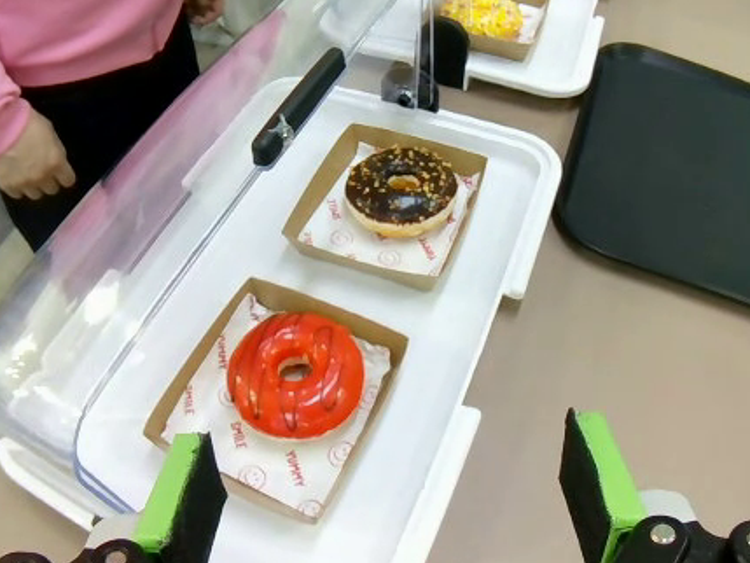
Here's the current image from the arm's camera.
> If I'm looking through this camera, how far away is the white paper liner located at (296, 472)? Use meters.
0.403 m
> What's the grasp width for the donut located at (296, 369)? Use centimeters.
9.0 cm
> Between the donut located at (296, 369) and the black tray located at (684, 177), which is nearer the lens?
the donut
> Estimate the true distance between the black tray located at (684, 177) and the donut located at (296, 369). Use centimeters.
42.3 cm
